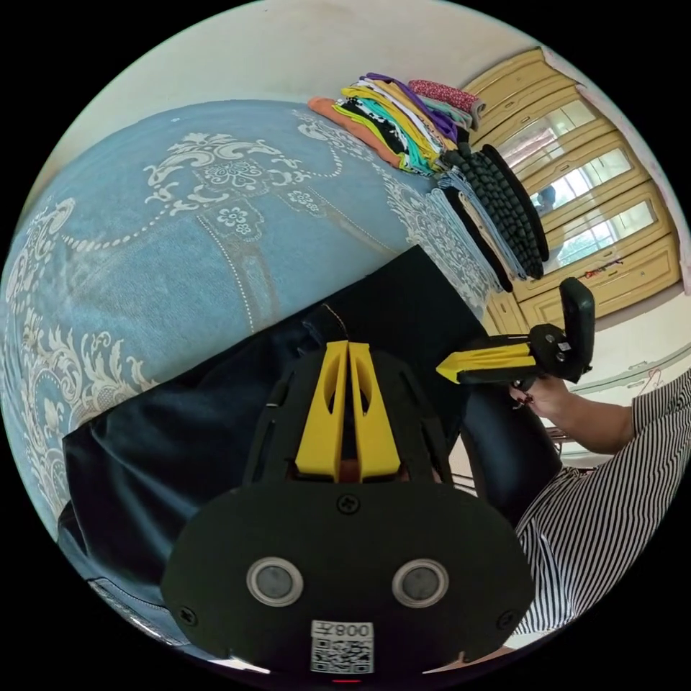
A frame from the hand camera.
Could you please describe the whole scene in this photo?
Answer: A dark garment lies on a bed with a blue patterned cover, and stacks of folded clothes sit further back. A person in a striped top is holding a gripper on the right, and another gripper is in the foreground. A wooden furniture piece with reflective panels stands in the background.
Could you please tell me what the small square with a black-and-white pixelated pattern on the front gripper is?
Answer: It is a QR code on a label.
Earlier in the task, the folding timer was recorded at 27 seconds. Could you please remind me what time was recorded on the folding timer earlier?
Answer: The folding timer was recorded at 27 seconds.
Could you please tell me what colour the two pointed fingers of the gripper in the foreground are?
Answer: Bright yellow
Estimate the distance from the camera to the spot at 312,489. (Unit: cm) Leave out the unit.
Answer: 5.0
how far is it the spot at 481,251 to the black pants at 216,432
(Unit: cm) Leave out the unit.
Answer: 68.5
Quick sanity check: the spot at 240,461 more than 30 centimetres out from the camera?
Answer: Nope
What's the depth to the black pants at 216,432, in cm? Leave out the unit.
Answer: 13.0
